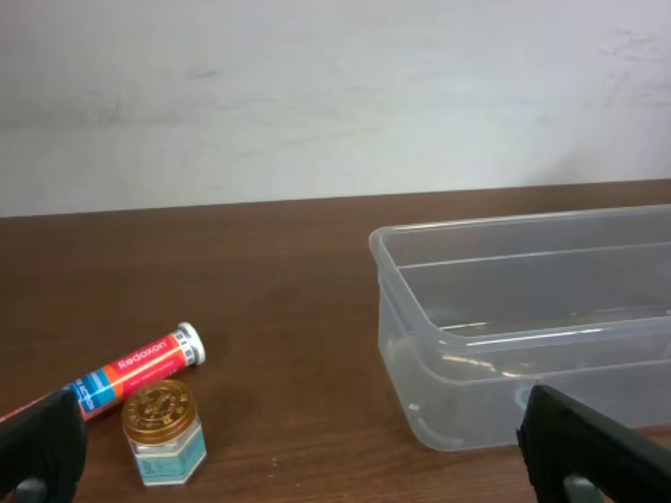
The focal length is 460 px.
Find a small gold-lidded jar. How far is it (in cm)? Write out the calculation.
Pixel: (161, 424)
Opposite edges: (131, 446), (198, 423)
Span in pixels = sqrt((198 - 131)^2 + (446 - 423)^2) = 71 px
Physical span ≈ 3.7 cm
Depth = focal length * physical span / span in pixels = 460 * 3.7 / 71 = 24.0 cm
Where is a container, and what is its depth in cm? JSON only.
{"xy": [590, 302], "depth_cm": 38.7}
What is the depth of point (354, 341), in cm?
37.4
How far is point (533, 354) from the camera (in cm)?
23.0
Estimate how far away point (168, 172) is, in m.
0.591
